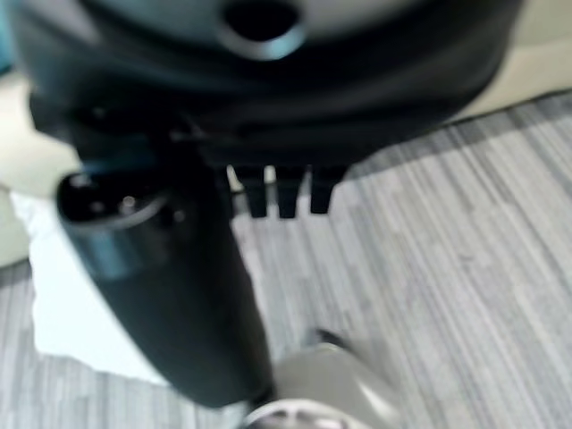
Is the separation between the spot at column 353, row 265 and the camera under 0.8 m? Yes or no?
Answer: yes
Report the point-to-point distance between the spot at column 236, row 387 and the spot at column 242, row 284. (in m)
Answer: 0.045 m
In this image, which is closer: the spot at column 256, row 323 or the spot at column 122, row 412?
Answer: the spot at column 256, row 323
